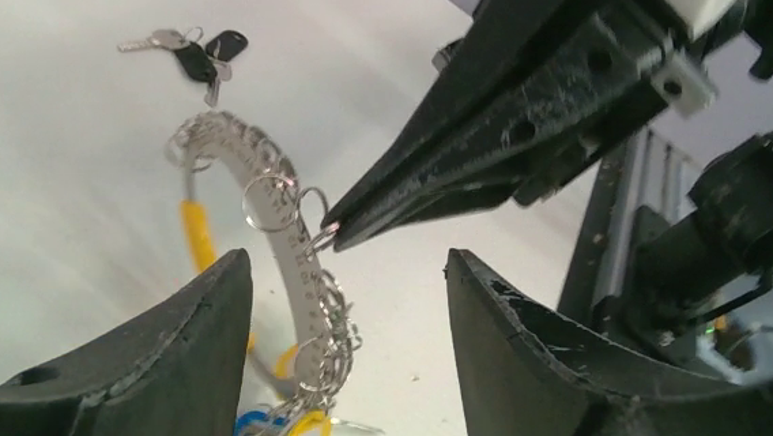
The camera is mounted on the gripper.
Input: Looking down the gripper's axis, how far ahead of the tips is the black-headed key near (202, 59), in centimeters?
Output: 26.5 cm
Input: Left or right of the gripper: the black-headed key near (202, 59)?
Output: left
